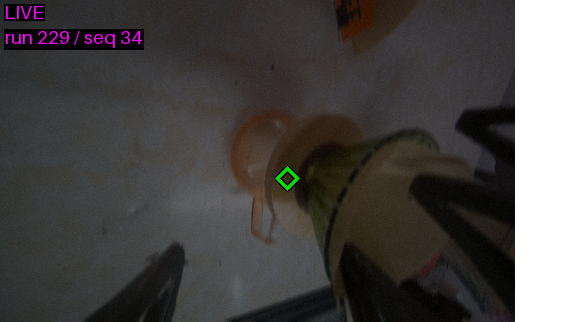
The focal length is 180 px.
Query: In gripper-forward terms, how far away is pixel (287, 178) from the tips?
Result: 4.9 centimeters
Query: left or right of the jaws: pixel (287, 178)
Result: right
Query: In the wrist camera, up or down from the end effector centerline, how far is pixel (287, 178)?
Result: 1.3 centimeters up
